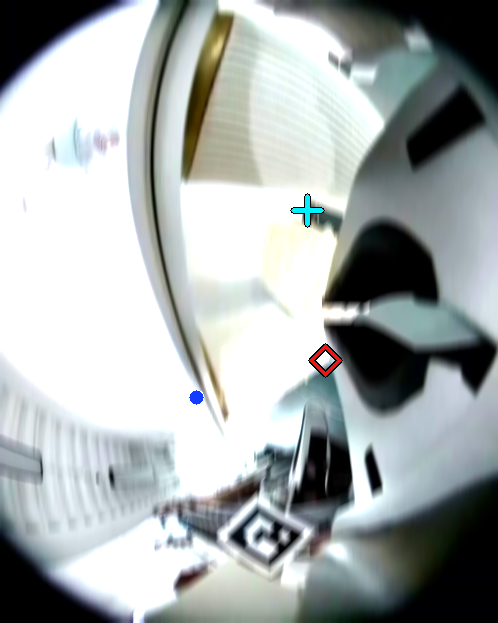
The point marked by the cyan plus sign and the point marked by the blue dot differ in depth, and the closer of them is the point marked by the cyan plus sign.
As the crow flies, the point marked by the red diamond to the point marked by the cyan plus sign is 75.3 centimeters.
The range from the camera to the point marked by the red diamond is 61.5 centimeters.
